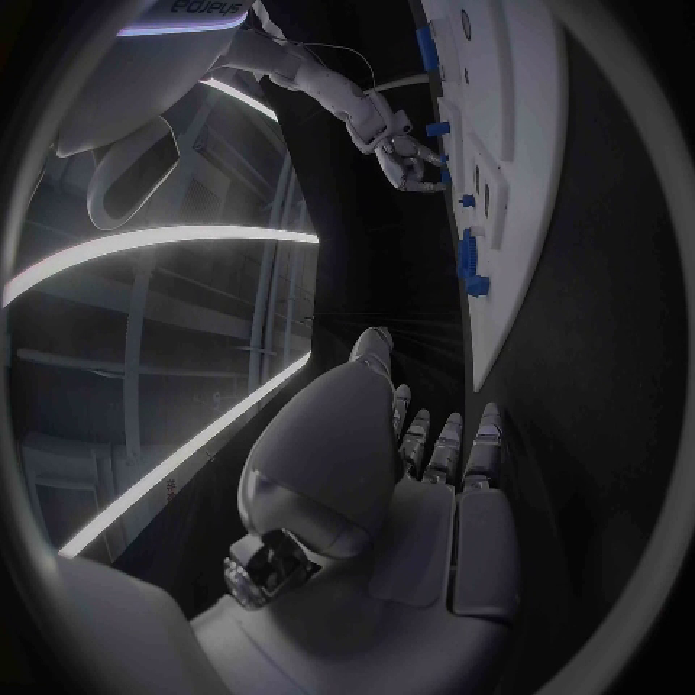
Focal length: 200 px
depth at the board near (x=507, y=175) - 0.08 meters.
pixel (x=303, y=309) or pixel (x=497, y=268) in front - Pixel (x=497, y=268).
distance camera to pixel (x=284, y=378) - 1.89 meters.
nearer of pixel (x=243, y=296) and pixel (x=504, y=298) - Pixel (x=504, y=298).
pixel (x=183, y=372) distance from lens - 1.66 meters.
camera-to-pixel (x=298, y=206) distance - 2.82 meters.
